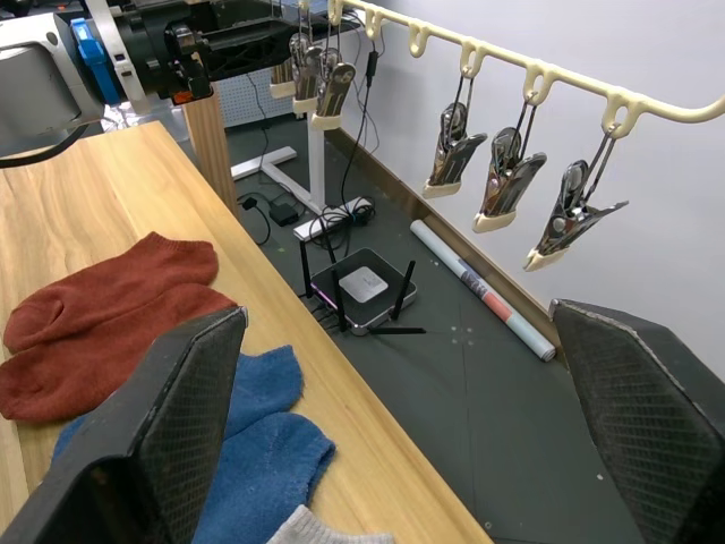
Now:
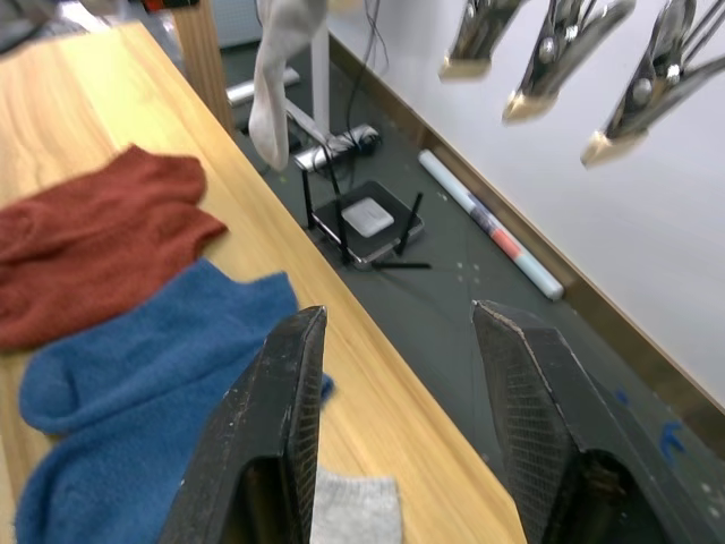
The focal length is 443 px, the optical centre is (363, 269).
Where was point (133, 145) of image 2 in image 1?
[152, 232]
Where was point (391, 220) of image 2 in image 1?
[385, 286]
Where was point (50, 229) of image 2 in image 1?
[79, 310]
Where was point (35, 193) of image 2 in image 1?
[65, 277]
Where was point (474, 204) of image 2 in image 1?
[464, 269]
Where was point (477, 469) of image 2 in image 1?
[468, 526]
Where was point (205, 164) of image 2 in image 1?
[217, 248]
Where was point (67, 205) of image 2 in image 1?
[94, 288]
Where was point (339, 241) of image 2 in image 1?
[336, 308]
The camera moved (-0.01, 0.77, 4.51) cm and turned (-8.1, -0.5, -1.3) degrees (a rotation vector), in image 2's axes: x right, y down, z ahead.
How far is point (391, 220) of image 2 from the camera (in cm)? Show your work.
In image 1: (385, 286)
Lens distortion: small
With the camera's turn undone = (385, 286) rotated by (8.1, 0.5, 1.3) degrees = (389, 224)
Disparity in y = 224 - 220 = 4 px, too small to triangulate
Depth ≈ 122.0 cm
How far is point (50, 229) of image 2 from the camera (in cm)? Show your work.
In image 1: (79, 310)
Lens distortion: small
With the camera's turn undone = (79, 310) rotated by (8.1, 0.5, 1.3) degrees = (85, 241)
Disparity in x = 85 - 50 = 35 px
Pixels from centre = 85 - 363 = -278 px
Depth = (focal length · move right - pixels from centre · move ahead) / disparity = (443 · (-0.01) - (-278) · 4.51) / 35 = (-4.43 - (-1253.78)) / 35 = 1249.35 / 35 = 35.7 cm
